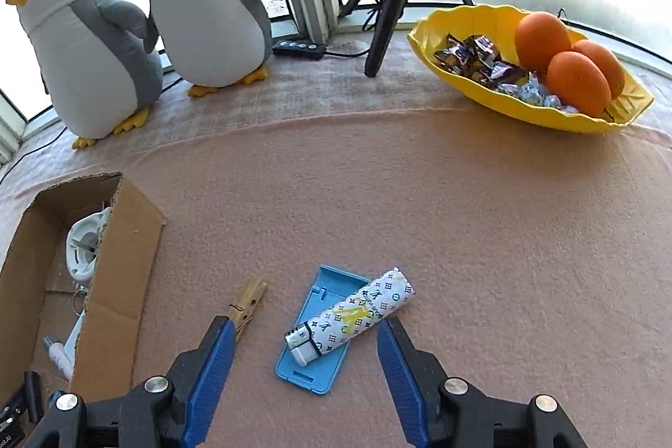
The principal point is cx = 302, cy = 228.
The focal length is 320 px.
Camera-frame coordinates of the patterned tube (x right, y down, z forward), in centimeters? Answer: 4.9, 3.1, 18.5
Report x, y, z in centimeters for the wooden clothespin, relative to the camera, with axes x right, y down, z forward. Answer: -4.1, 4.4, 20.3
